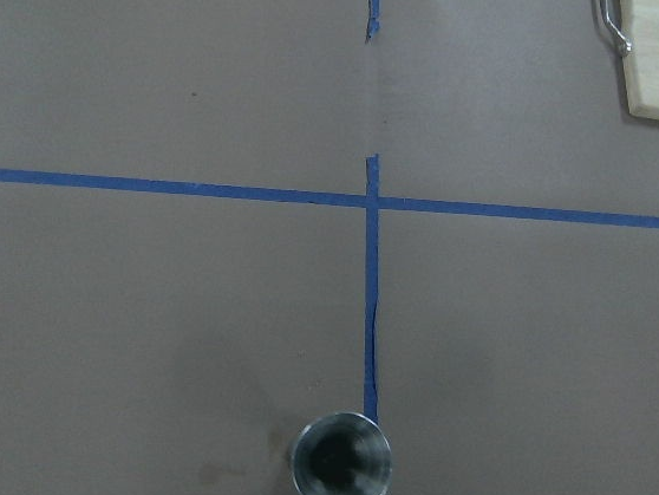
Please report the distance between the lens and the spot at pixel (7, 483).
33.8cm

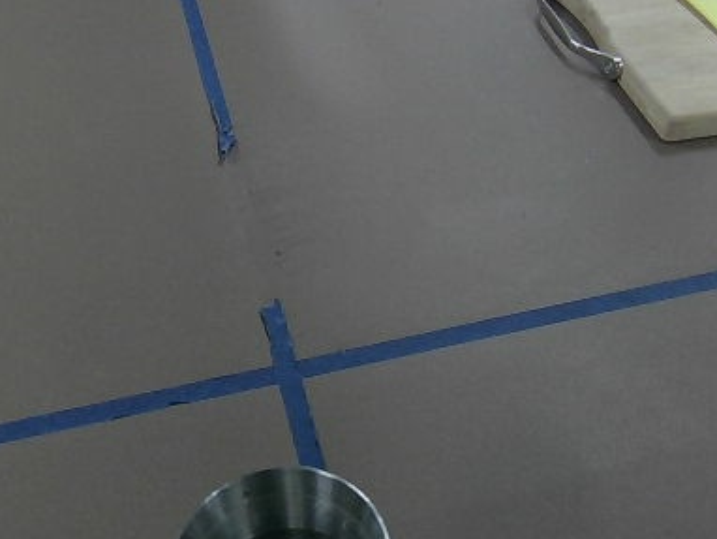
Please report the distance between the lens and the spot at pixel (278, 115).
49.4cm

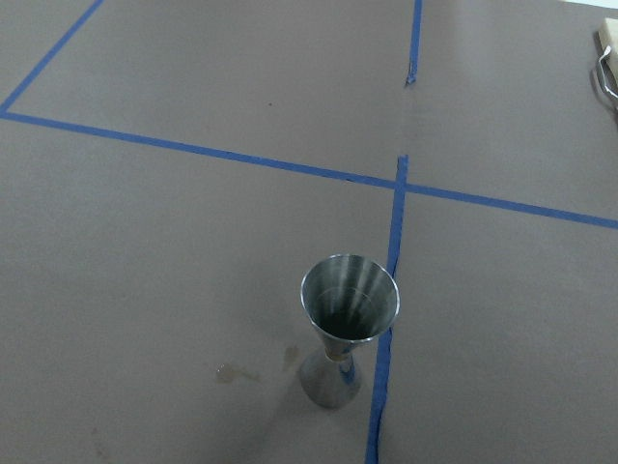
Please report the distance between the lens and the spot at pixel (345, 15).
58.2cm

